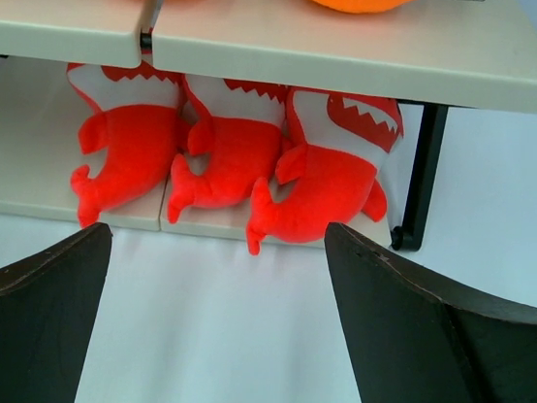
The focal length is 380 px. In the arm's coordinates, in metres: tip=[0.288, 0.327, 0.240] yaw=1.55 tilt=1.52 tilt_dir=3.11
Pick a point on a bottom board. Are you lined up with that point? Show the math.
Bottom board: pixel (4, 156)
Going straight down, the gripper lands at: (206, 356)
Error right in the picture: about -0.217 m
Error up in the picture: about 0.183 m
Picture right, in the arm's axes = (cos(yaw), sin(yaw)) = (cos(1.55), sin(1.55)) = (0.021, 1.000)
Picture up, in the arm's axes = (-sin(yaw), cos(yaw)) = (-1.000, 0.021)
Move = error right * picture right + error up * picture up = -0.217 * (0.021, 1.000) + 0.183 * (-1.000, 0.021) = (-0.188, -0.213) m
Goal = tip + move = (0.288, 0.327) + (-0.188, -0.213) = (0.100, 0.114) m
Distance to move = sqrt((-0.188)^2 + (-0.213)^2) = 0.284 m
Lined up (within 0.02 m)? 0.284 >= 0.02, so no
